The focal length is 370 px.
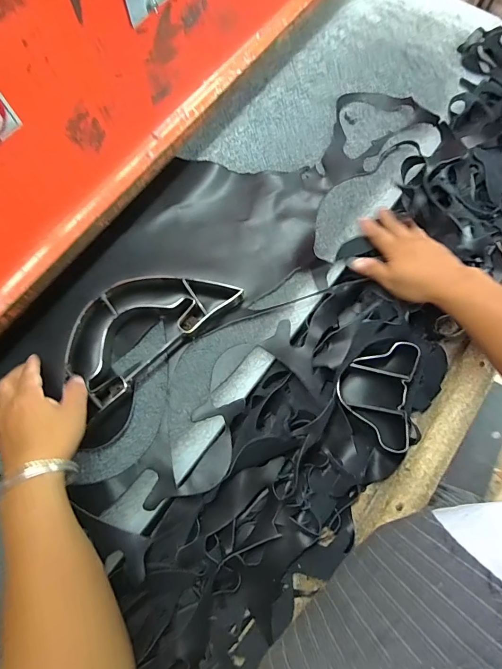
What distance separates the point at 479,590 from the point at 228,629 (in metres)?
0.29

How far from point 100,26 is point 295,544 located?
1.830 feet

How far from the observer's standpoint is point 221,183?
0.55m

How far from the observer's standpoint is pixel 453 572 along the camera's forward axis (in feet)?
0.74

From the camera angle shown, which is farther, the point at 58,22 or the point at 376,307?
the point at 376,307

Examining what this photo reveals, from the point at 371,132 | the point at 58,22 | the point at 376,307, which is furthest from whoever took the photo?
the point at 371,132

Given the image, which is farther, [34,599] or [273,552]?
[273,552]

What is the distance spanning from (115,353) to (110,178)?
217 millimetres

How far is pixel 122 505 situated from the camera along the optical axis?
0.42m

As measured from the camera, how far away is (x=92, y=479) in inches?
16.76

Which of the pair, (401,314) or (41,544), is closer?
(41,544)

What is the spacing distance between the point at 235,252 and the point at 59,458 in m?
0.33

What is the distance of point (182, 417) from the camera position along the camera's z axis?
450mm

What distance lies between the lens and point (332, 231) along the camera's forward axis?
52.9 cm

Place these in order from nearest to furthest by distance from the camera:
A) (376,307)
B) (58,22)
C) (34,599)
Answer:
(34,599) < (58,22) < (376,307)

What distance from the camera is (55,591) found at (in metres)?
0.29

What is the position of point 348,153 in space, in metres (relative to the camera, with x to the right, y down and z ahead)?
(0.150, -0.280, 0.574)

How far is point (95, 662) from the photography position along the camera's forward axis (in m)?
0.27

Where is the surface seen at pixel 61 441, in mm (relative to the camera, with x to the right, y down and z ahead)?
(-185, 105, 363)

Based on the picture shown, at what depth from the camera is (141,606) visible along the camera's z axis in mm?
403

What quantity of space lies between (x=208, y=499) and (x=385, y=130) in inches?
23.39

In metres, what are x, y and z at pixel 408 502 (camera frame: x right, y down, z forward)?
(0.172, 0.184, 0.406)

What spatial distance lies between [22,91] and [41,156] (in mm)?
61
